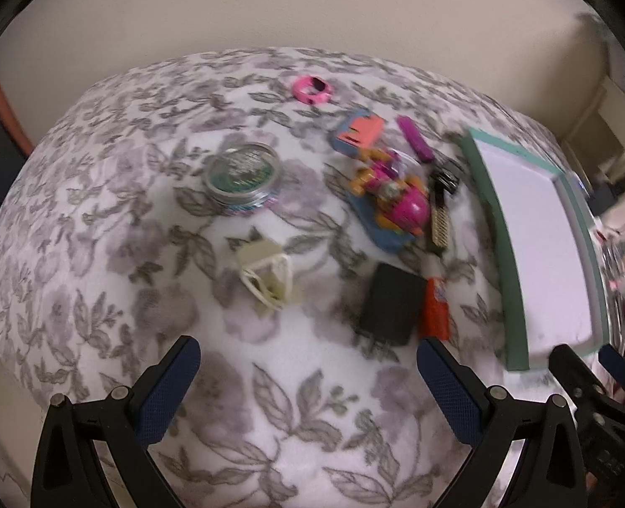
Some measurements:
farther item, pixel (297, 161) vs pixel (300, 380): pixel (297, 161)
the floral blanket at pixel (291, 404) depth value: 16 cm
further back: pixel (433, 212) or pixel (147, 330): pixel (433, 212)
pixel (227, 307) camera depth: 19 cm
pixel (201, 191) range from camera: 24 cm
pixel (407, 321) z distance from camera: 17 cm
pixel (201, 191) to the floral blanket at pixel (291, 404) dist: 21 cm
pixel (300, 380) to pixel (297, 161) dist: 21 cm
